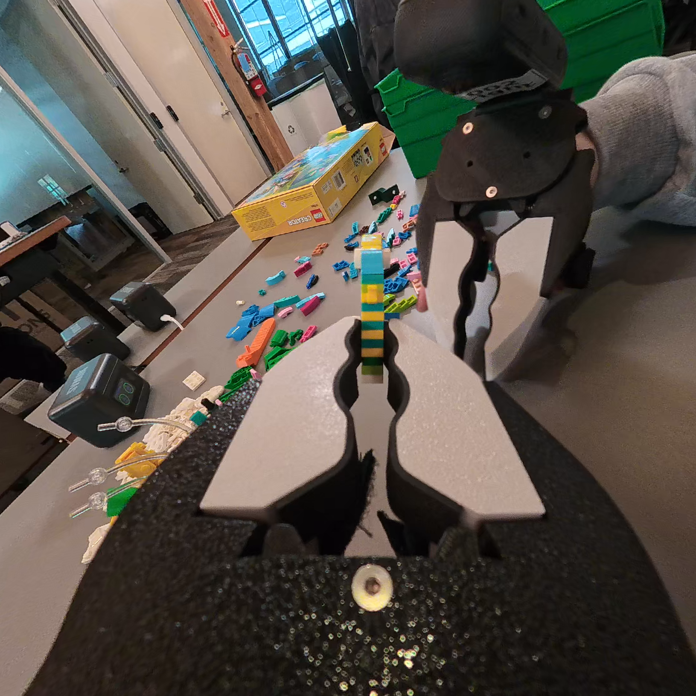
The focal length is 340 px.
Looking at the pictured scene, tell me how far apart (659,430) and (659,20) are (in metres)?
0.40

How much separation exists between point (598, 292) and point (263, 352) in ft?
0.95

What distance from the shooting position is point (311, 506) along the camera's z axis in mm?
68

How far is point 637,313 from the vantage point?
198 millimetres

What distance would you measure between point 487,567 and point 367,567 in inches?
0.71

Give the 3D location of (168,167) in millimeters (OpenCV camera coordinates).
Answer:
(-2068, -2101, 4140)

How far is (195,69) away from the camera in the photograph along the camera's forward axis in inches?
165.63

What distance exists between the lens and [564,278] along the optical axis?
0.622ft

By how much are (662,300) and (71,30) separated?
16.659 ft

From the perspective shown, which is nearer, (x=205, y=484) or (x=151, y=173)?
(x=205, y=484)

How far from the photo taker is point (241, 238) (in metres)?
0.70

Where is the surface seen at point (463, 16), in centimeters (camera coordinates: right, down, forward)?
(3.9, -11.1, 11.3)

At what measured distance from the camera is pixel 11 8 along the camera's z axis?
3258mm

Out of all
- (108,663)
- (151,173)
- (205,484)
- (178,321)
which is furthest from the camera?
(151,173)

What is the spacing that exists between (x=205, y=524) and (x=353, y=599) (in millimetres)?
30

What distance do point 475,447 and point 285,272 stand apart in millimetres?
437

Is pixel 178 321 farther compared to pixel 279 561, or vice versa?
pixel 178 321

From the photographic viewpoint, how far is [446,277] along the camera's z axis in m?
0.20

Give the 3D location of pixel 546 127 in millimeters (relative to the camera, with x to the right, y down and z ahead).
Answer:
(100, -112, 168)

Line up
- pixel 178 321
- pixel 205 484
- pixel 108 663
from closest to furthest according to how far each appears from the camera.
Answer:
pixel 108 663
pixel 205 484
pixel 178 321

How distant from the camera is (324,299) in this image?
378 mm

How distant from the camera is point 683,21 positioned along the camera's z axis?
2.01 metres
